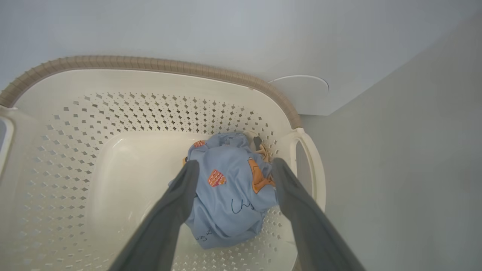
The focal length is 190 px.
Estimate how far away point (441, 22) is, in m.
0.15
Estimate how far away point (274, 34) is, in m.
0.16
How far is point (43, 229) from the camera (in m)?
0.18
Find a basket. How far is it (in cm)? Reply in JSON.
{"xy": [87, 179], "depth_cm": 25.2}
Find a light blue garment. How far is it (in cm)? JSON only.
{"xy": [224, 220], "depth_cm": 19.8}
